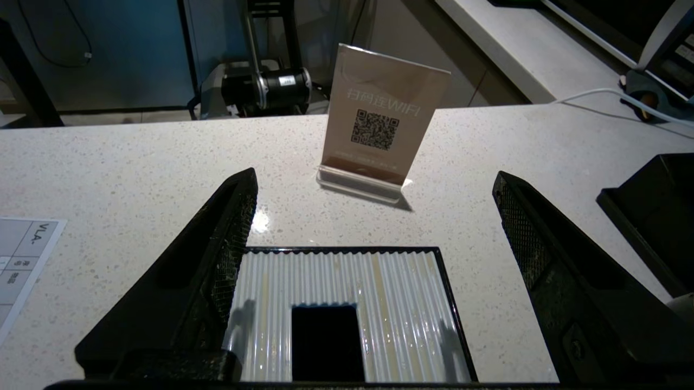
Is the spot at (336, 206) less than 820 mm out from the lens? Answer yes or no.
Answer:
yes
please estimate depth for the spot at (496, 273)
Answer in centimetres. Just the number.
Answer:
38.1
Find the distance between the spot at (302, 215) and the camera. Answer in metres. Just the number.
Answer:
0.386
